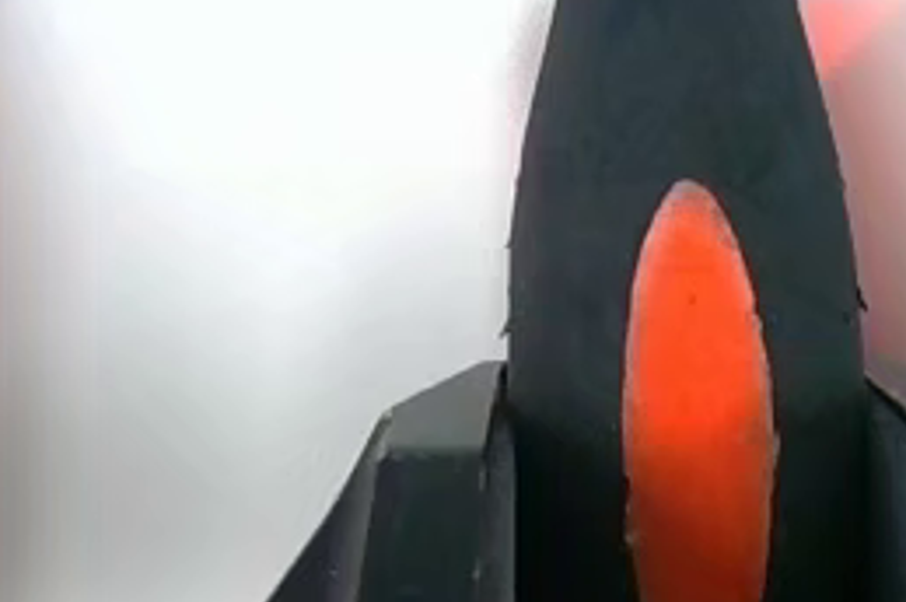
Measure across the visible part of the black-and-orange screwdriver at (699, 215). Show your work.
Physical span: about 2.0 cm
Edges: (515, 215), (844, 215)
Span in the image = 844 - 515 = 329 px
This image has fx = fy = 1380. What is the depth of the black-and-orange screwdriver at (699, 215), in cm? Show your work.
Distance from the camera = focal length * physical span / span in the image = 1380 * 2.0 / 329 = 8.4 cm
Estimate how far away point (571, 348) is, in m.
0.08
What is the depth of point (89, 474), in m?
0.15
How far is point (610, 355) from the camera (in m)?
0.08
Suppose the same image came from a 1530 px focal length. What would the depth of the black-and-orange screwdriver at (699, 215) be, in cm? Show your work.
Distance from the camera = focal length * physical span / span in the image = 1530 * 2.0 / 329 = 9.3 cm
